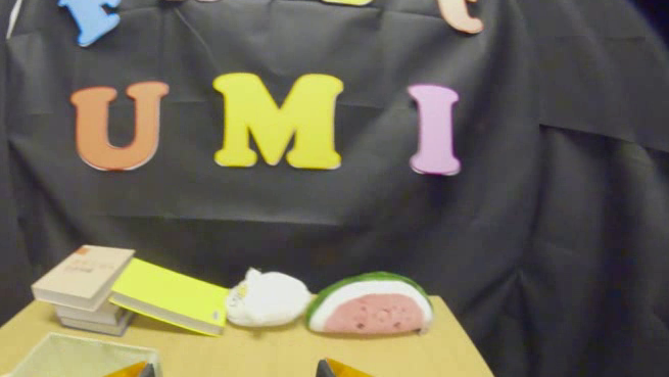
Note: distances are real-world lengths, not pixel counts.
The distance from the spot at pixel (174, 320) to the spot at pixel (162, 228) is 15.3 inches.
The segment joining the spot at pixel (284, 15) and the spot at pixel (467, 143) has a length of 25.7 inches.
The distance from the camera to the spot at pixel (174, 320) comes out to 22.3 inches.
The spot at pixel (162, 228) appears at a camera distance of 33.8 inches.
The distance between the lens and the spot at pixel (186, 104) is 32.7 inches.
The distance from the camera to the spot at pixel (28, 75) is 28.2 inches.
